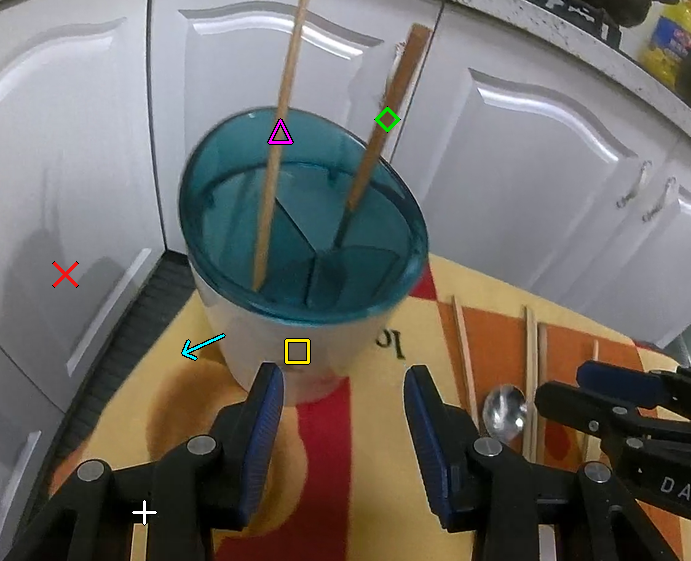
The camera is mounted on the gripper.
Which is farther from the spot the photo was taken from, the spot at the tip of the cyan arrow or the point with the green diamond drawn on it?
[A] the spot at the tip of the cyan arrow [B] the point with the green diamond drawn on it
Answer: [A]
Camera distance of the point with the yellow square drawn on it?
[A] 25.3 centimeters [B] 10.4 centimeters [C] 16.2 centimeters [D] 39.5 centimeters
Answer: [C]
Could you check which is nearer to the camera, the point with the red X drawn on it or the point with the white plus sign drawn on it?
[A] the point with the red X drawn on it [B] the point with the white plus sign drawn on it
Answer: [B]
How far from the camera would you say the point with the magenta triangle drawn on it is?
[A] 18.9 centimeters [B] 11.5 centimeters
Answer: [A]
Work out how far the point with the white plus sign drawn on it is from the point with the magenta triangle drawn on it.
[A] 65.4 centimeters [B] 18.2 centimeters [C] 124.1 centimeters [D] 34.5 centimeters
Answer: [B]
